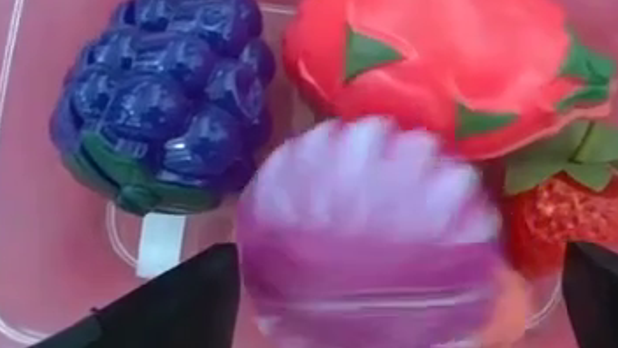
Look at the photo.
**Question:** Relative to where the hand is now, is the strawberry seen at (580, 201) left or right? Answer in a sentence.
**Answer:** For the strawberry seen at (580, 201), it's right.

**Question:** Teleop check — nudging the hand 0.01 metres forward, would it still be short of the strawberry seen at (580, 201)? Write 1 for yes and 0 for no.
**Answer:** 1

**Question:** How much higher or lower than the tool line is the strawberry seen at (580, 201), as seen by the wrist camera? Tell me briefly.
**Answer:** 0.004 metres up relative to the gripper axis.

